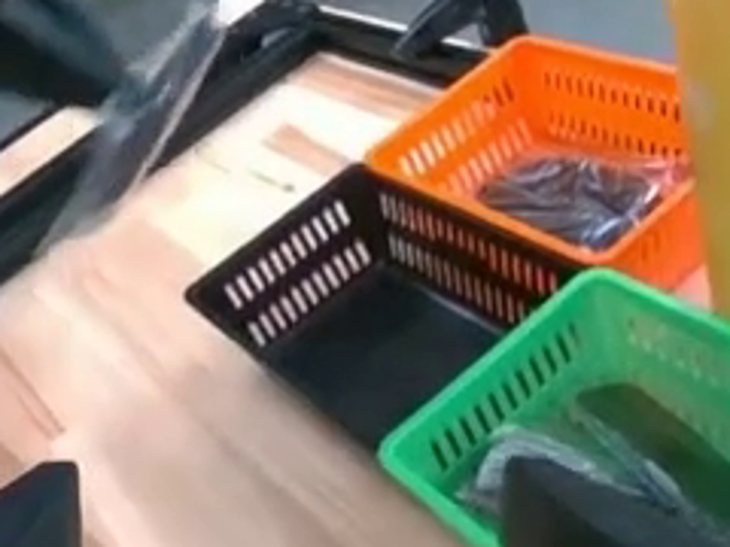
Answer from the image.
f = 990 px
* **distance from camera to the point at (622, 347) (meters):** 0.390
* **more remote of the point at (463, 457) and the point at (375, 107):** point at (375, 107)
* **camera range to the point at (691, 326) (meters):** 0.354
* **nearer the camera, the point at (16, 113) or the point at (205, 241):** point at (205, 241)
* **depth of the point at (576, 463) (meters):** 0.356
